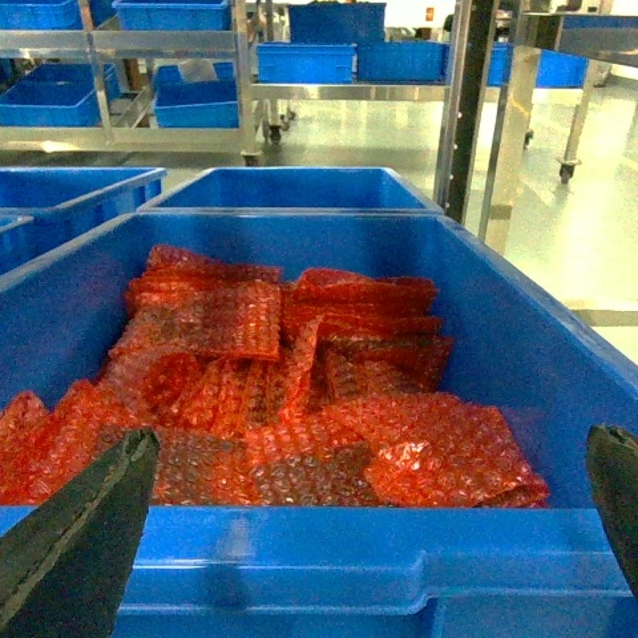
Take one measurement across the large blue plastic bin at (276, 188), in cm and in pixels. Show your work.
Actual size ≈ 34.9 cm
Opposite edges: (174, 188), (418, 190)
Size in pixels = √((418 - 174)² + (190 - 188)²) = 244 px
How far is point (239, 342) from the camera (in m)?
0.43
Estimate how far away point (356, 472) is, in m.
0.29
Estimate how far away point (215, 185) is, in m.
0.96
